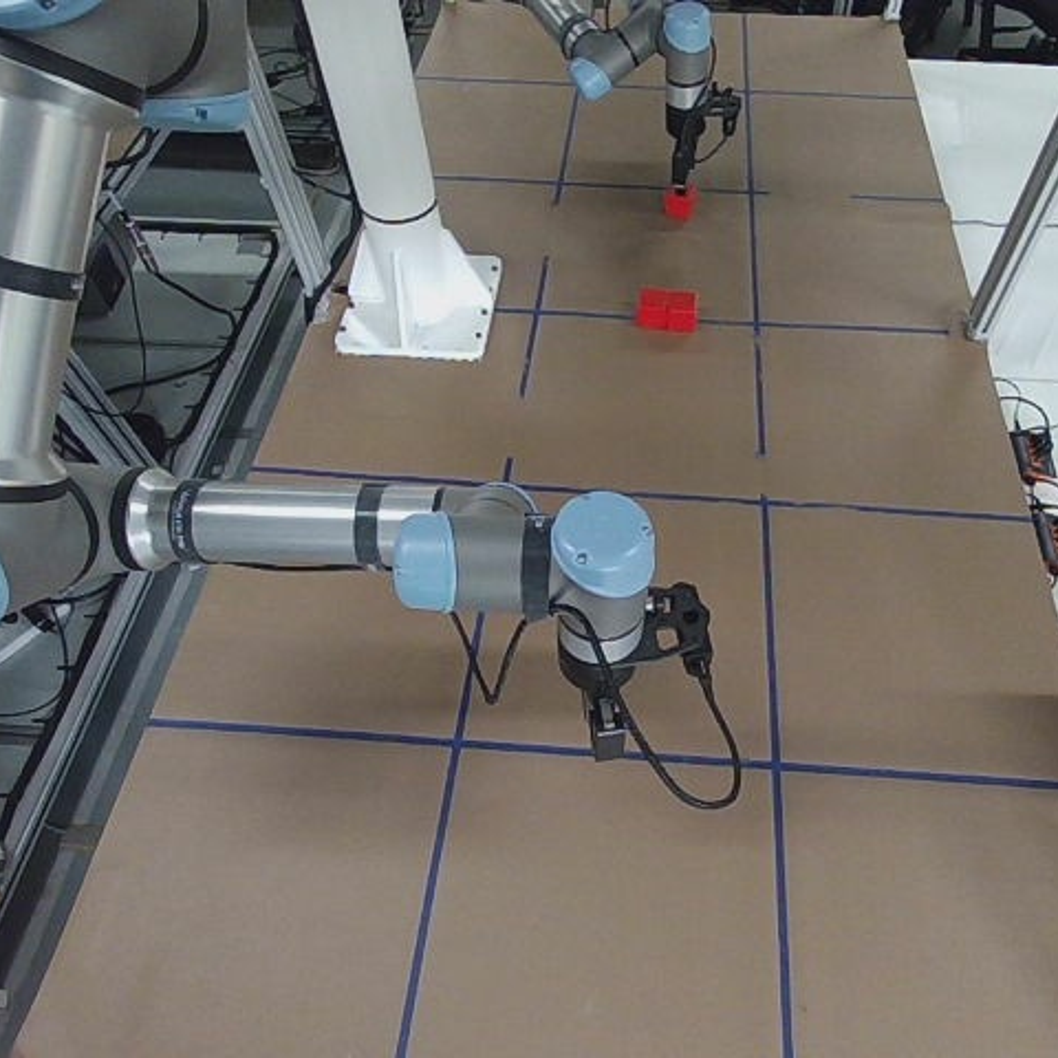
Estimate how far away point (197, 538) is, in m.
0.719
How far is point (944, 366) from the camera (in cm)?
141.0
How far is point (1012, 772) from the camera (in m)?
1.006
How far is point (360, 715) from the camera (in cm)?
104.7
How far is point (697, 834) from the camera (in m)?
0.964
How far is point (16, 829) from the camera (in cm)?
165.1
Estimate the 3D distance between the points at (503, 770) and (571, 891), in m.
0.164
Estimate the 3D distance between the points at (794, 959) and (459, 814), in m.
0.412
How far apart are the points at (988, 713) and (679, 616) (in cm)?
56.0
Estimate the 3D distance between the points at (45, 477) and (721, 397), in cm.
99.1
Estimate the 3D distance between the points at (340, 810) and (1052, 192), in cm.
129.4
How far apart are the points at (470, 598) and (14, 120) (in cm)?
43.2
